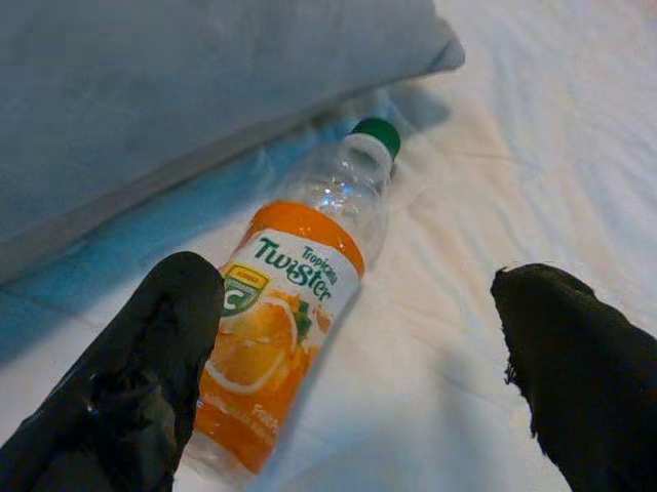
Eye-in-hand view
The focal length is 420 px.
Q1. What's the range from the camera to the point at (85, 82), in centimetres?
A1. 13.0 cm

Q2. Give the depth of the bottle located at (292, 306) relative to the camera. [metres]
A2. 0.162 m

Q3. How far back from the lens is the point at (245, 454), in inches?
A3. 5.5 in

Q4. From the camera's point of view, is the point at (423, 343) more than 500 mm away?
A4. no

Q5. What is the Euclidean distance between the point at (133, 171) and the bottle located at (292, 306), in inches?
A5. 3.1 in

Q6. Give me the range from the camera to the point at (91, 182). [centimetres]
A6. 14.7 cm

